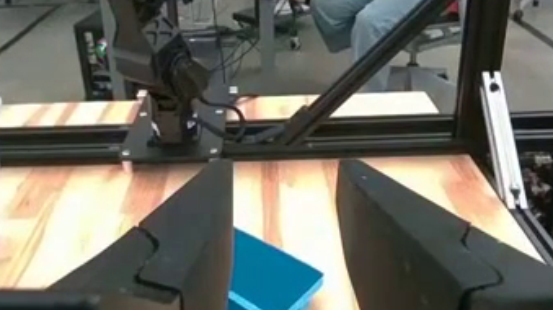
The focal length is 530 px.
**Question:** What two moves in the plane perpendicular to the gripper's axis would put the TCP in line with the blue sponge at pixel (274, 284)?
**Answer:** The gripper should go 17 mm right and 233 mm down.

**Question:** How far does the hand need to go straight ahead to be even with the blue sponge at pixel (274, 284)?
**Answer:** 251 mm ahead.

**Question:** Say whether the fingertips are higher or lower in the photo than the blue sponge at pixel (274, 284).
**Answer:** The fingertips are higher in the photo.

